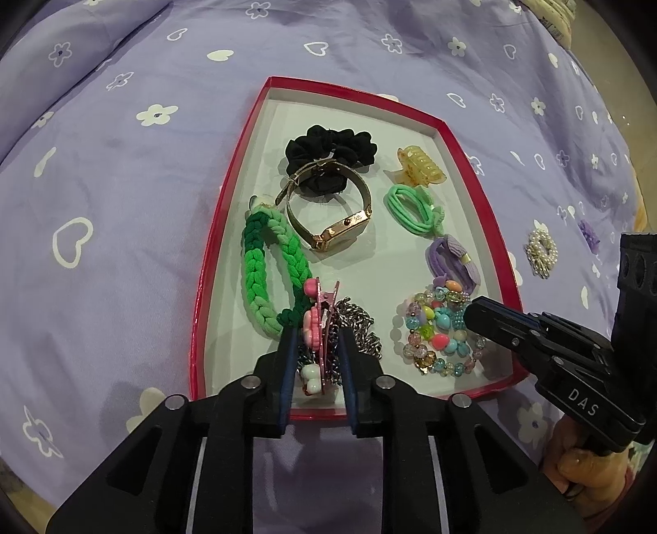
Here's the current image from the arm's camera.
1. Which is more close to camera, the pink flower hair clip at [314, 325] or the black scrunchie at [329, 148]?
The pink flower hair clip sits closer.
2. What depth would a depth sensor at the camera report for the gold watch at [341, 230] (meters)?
It's 0.142 m away.
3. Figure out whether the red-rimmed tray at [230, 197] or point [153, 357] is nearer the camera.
Point [153, 357] is closer to the camera.
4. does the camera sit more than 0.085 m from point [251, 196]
Yes
